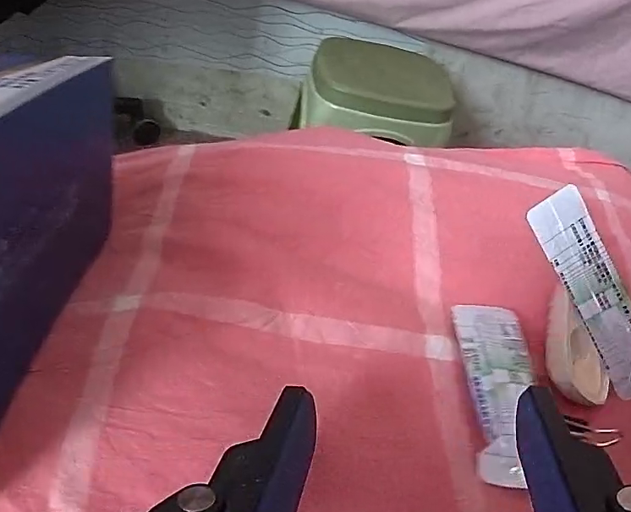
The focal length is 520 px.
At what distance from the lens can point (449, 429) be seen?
14.1 centimetres

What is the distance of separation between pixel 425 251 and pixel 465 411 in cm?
6.8

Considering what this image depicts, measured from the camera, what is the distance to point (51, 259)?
143mm

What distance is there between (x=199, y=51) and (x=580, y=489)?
1.026 meters

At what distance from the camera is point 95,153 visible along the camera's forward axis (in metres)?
0.168

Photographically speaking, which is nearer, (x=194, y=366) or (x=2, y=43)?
(x=194, y=366)

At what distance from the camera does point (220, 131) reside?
1084 mm

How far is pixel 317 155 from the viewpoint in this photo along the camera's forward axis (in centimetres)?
22.3

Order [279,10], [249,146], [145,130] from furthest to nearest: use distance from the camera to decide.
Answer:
1. [145,130]
2. [279,10]
3. [249,146]

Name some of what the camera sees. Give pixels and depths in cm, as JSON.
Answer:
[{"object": "pale green lidded bin", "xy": [376, 103], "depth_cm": 73.5}]

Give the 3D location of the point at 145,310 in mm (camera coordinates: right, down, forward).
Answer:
(-53, 16, 154)

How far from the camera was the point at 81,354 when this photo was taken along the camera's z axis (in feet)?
0.452

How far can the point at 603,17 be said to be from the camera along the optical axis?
30.74 inches

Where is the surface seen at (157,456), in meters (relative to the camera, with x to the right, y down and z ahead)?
(-0.040, 0.048, 0.116)

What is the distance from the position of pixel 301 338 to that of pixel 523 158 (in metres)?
0.177

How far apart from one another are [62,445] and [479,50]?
95.9 cm

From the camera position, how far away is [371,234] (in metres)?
0.196

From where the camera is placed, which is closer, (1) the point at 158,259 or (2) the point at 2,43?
(1) the point at 158,259
